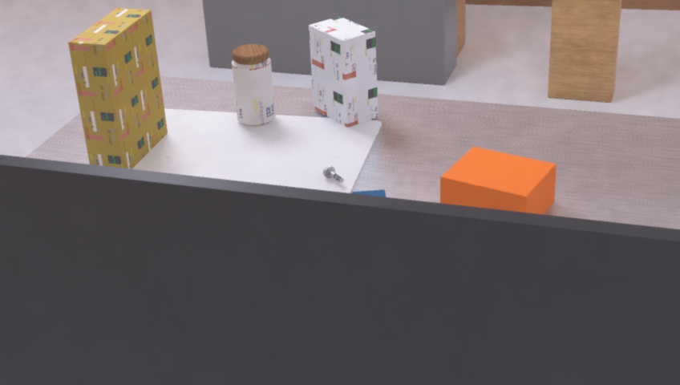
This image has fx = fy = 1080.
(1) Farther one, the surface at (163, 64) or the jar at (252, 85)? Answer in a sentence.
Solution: Out of the surface at (163, 64) and the jar at (252, 85), the one further from the camera is the surface at (163, 64).
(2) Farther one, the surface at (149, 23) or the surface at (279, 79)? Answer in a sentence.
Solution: Out of the surface at (149, 23) and the surface at (279, 79), the one further from the camera is the surface at (279, 79).
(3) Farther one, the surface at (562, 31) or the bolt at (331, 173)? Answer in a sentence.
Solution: Out of the surface at (562, 31) and the bolt at (331, 173), the one further from the camera is the surface at (562, 31).
